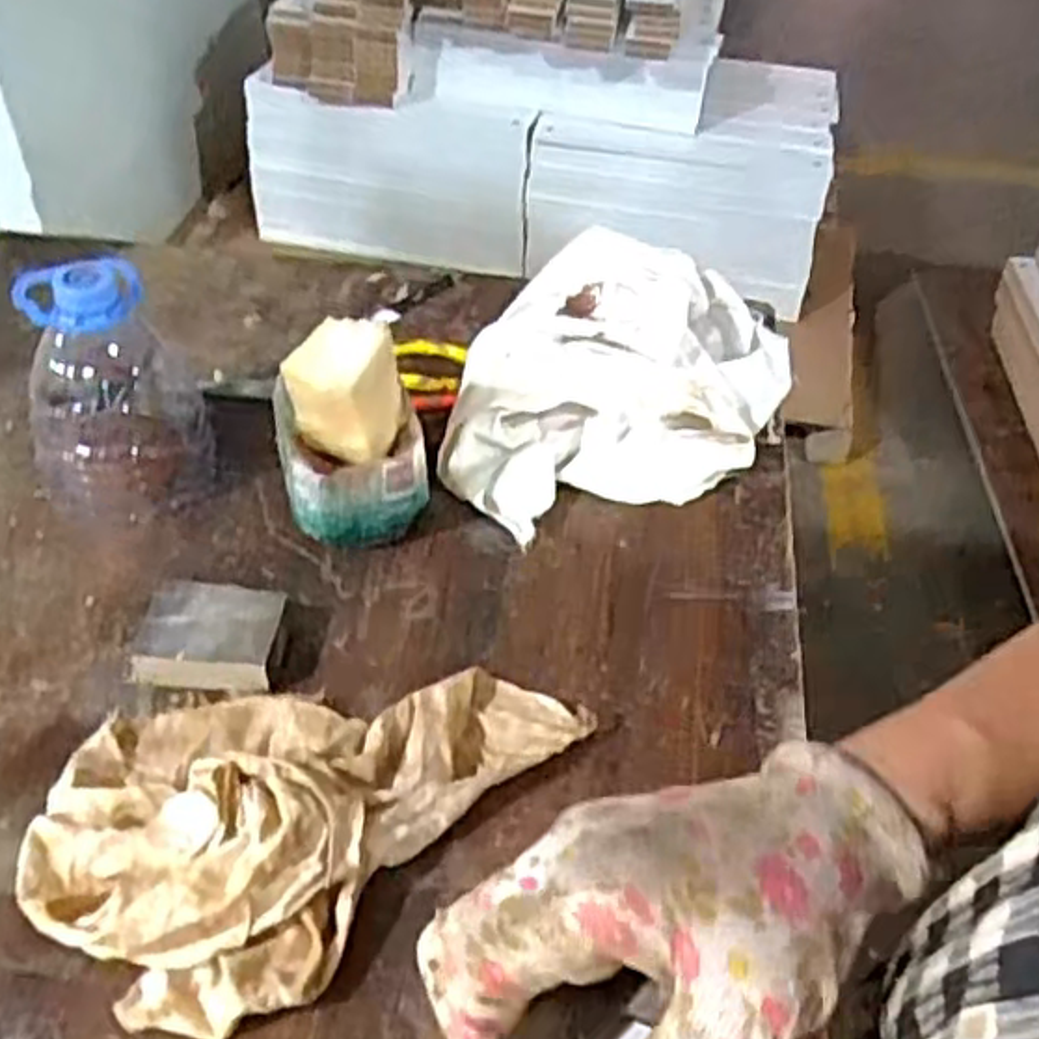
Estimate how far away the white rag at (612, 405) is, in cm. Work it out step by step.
Endpoints: (729, 282), (496, 522)
True size ~ 22.1 cm
Apparent size = sqrt((729 - 496)**2 + (522 - 282)**2) = 334 px
Focal length ~ 1090 px
Distance = focal length * true size / apparent size = 1090 * 22.1 / 334 = 72.1 cm
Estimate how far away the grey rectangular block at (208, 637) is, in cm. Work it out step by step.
Endpoints: (132, 641), (281, 642)
True size ~ 7.9 cm
Apparent size = sqrt((281 - 132)**2 + (642 - 641)**2) = 149 px
Distance = focal length * true size / apparent size = 1090 * 7.9 / 149 = 57.8 cm
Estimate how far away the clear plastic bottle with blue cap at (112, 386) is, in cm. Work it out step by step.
Endpoints: (92, 256), (137, 520)
True size ~ 15.8 cm
Apparent size = sqrt((137 - 92)**2 + (520 - 256)**2) = 268 px
Distance = focal length * true size / apparent size = 1090 * 15.8 / 268 = 64.3 cm
